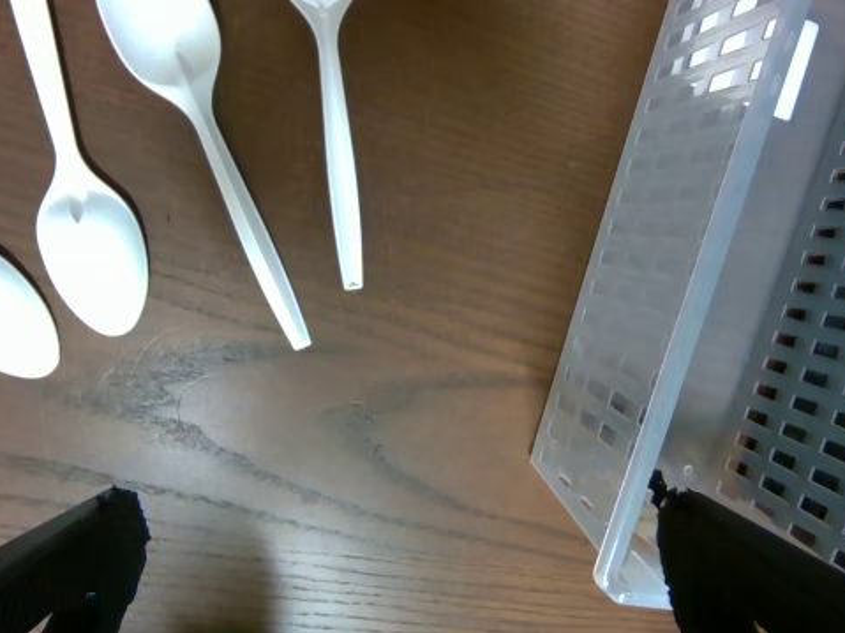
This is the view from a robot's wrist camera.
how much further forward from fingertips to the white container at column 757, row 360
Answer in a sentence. Along where the gripper points, the separation between its tips and the white container at column 757, row 360 is 7.1 inches.
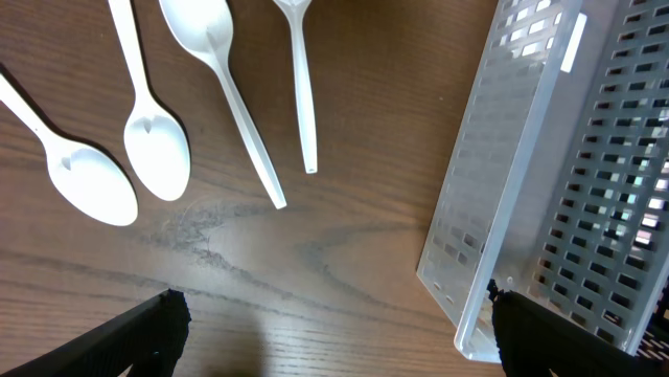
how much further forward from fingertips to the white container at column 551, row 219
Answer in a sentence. Along where the gripper points, the separation between its tips and the white container at column 551, row 219 is 7.0 inches.
